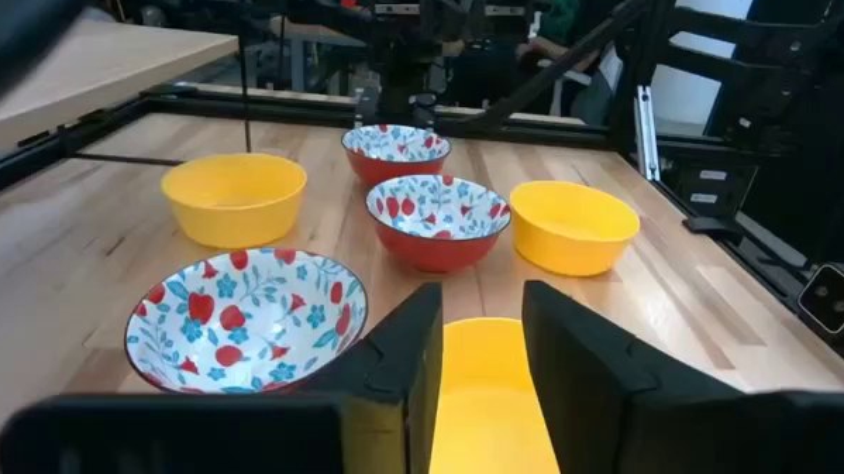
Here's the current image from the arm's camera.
> Before grasping the yellow mini bowl at 491,436, what lateral and vertical alignment move is needed? Tell me briefly.
Adjust 15 mm to the right and 141 mm down.
> how far in front of the tool tip is the yellow mini bowl at 491,436, along the approach
Tell me briefly.
Still 101 mm.
